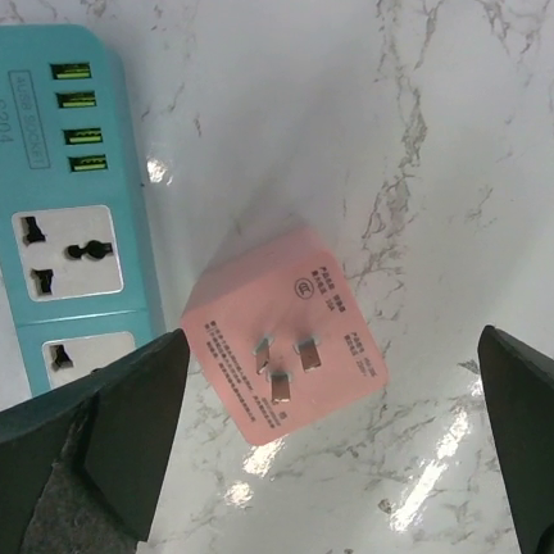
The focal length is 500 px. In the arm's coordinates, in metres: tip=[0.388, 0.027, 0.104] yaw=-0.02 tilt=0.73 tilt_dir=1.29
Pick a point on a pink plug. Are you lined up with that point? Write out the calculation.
Pink plug: at (285, 345)
Spot straight below the gripper: (314, 318)
Gap right in the picture ~ -0.010 m
Gap up in the picture ~ -0.010 m
Picture right, in the arm's axes = (cos(yaw), sin(yaw)) = (cos(-0.02), sin(-0.02)) = (1.000, -0.020)
Picture up, in the arm's axes = (-sin(yaw), cos(yaw)) = (0.020, 1.000)
Move = gap right * picture right + gap up * picture up = -0.010 * (1.000, -0.020) + (-0.010) * (0.020, 1.000) = (-0.010, -0.010) m
Goal = tip + move = (0.388, 0.027) + (-0.010, -0.010) = (0.378, 0.017) m
Distance to move = sqrt((-0.010)**2 + (-0.010)**2) = 0.014 m
Lined up (within 0.02 m)? 0.014 < 0.02, so yes
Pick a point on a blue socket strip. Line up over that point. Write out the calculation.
Blue socket strip: at (55, 201)
Spot straight below the gripper: (314, 318)
Gap right in the picture ~ -0.089 m
Gap up in the picture ~ 0.041 m
Picture right, in the arm's axes = (cos(yaw), sin(yaw)) = (cos(-0.02), sin(-0.02)) = (1.000, -0.020)
Picture up, in the arm's axes = (-sin(yaw), cos(yaw)) = (0.020, 1.000)
Move = gap right * picture right + gap up * picture up = -0.089 * (1.000, -0.020) + 0.041 * (0.020, 1.000) = (-0.088, 0.043) m
Goal = tip + move = (0.388, 0.027) + (-0.088, 0.043) = (0.300, 0.070) m
Distance to move = sqrt((-0.088)**2 + 0.043**2) = 0.098 m
Lined up before moving (within 0.02 m)? 0.098 >= 0.02, so no
